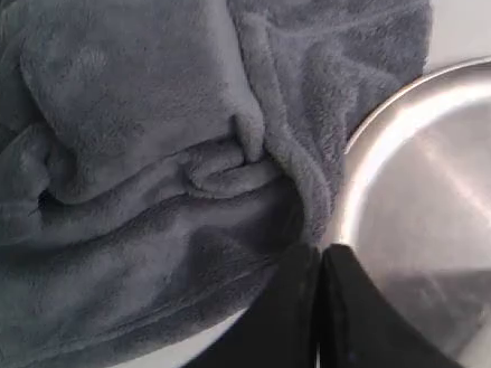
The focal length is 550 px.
1. If only the left half of the picture were kept, would the part of the towel near (147, 125) be cropped out?
1: no
2: yes
1: no
2. Say the towel near (147, 125) is blown leftward. Does it drift toward the middle or the edge of the image?
1: the edge
2: the middle
1: the edge
